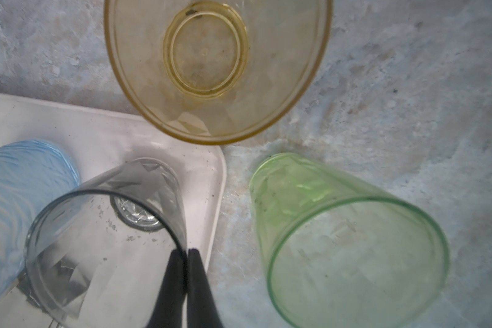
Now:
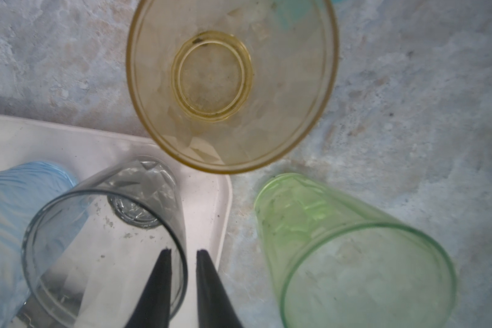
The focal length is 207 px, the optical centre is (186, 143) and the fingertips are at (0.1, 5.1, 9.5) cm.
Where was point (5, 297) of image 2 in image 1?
out of view
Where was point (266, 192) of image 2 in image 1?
[261, 171]
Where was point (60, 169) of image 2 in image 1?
[54, 147]
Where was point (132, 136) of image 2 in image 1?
[125, 114]
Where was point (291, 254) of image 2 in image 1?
[279, 229]
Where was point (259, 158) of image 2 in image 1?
[248, 128]
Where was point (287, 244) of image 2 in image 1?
[276, 220]
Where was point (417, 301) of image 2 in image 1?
[412, 281]
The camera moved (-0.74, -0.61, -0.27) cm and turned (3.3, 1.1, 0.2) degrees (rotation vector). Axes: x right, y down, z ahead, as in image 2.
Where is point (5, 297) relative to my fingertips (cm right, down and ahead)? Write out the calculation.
Same point in image 1: out of view, so can't triangulate
Depth by eye ≈ 9.5 cm
Right of the camera ≈ -8.3 cm
Down from the camera ≈ 6.6 cm
Offset = (right, down, depth) − fingertips = (-8.3, 6.6, 9.5) − (0.1, 5.1, 9.5) = (-8.4, 1.5, 0.0) cm
Between the fingers? no
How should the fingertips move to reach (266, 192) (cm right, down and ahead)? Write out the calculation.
Same point in image 1: (261, 171)
Lens distortion: small
Without the rotation = (261, 171) rotated by (-3.3, -1.1, -0.2) degrees = (257, 183)
Shift in x = 257 − 266 = -9 px, too small to triangulate
Depth by eye ≈ 15.2 cm
Right of the camera ≈ 5.9 cm
Down from the camera ≈ 3.3 cm
Offset = (right, down, depth) − fingertips = (5.9, 3.3, 15.2) − (0.1, 5.1, 9.5) = (5.8, -1.8, 5.7) cm
Between the fingers? no
